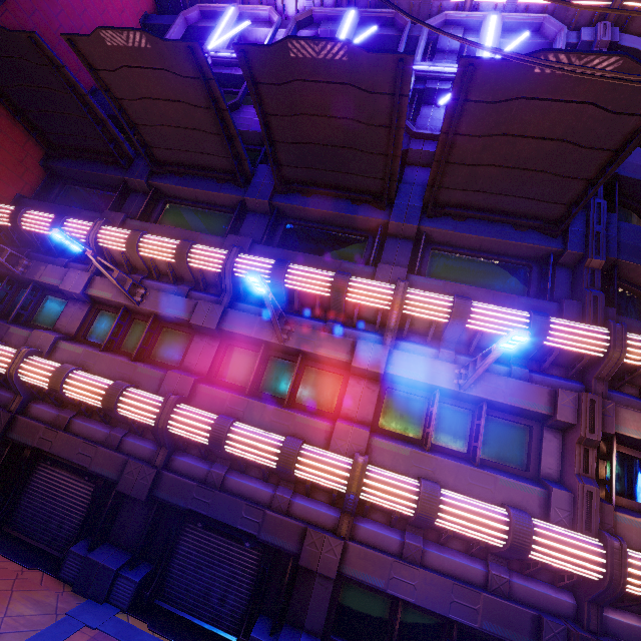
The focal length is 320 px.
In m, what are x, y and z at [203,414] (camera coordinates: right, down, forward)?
(-3.02, 2.42, 8.29)

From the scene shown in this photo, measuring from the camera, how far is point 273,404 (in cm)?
883

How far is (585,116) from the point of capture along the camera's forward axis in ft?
21.8

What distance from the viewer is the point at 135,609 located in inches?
299

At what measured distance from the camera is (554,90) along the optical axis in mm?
6359

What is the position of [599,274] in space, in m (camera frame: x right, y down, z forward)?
(7.50, -1.23, 8.62)

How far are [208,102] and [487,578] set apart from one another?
1380 cm

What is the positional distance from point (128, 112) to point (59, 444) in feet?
33.7

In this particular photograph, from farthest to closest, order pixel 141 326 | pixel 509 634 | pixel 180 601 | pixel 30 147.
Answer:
pixel 30 147 > pixel 141 326 > pixel 180 601 > pixel 509 634

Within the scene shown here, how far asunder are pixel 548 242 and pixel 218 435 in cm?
1049

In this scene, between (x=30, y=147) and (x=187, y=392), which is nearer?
(x=187, y=392)

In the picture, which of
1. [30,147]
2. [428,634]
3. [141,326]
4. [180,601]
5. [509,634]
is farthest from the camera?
[30,147]

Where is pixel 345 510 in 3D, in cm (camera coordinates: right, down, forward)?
(57, 443, 748)

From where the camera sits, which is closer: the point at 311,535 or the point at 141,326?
the point at 311,535

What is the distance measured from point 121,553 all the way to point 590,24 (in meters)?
23.6

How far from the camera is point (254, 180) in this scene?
1121 centimetres

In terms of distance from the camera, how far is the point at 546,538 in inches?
257

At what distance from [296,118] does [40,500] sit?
1284 cm

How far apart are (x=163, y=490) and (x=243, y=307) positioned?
17.5 ft

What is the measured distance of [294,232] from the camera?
37.0ft

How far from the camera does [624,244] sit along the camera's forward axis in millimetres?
9000

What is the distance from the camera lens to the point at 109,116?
1370 centimetres

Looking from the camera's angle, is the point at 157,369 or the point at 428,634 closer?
the point at 428,634
